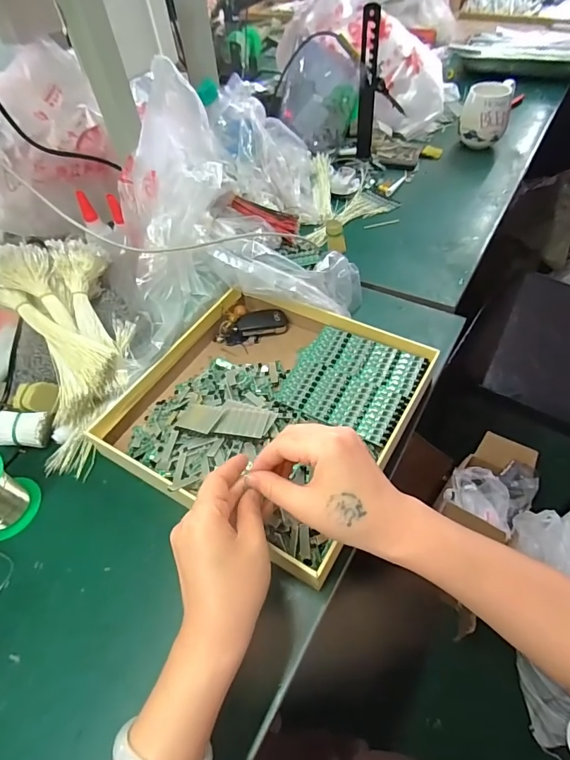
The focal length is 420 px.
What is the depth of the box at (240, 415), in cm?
47.6
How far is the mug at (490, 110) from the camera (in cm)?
83.3
